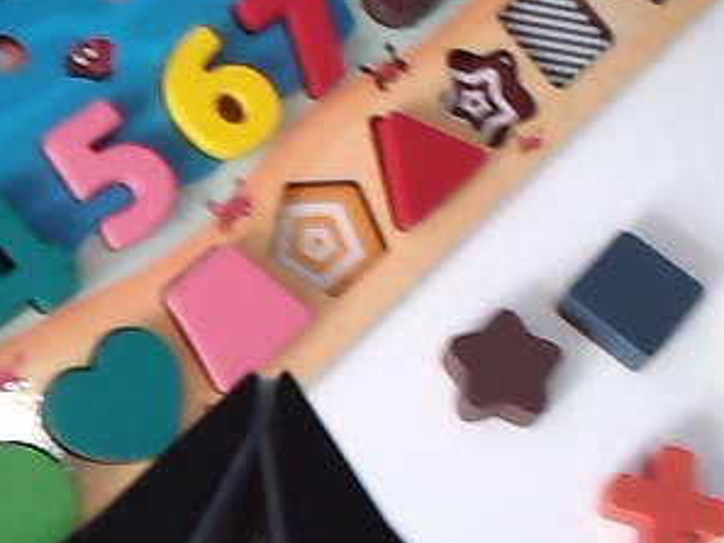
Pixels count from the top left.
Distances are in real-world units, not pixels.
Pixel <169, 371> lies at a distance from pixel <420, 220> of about 93 mm.
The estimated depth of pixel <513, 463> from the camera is 332 mm.
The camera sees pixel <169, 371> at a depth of 306 mm.
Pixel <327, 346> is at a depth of 329 mm.
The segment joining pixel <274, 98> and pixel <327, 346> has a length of 77 mm.
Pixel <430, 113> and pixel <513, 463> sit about 115 mm from each other.
